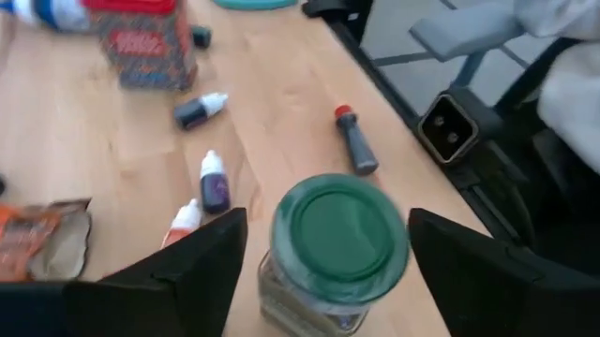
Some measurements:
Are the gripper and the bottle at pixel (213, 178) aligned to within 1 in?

no

